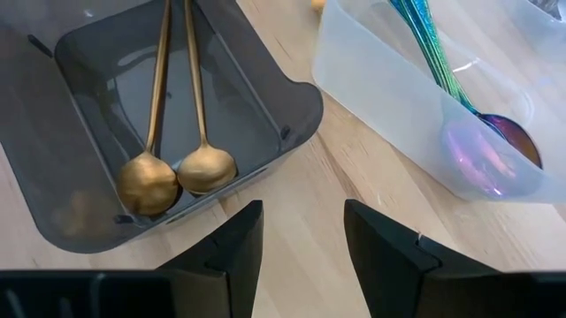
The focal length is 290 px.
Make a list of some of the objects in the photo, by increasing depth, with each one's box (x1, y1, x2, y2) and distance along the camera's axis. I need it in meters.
- gold spoon: [117, 0, 179, 216]; 0.182 m
- iridescent rainbow spoon: [389, 0, 542, 198]; 0.185 m
- gold spoon: [178, 0, 237, 194]; 0.186 m

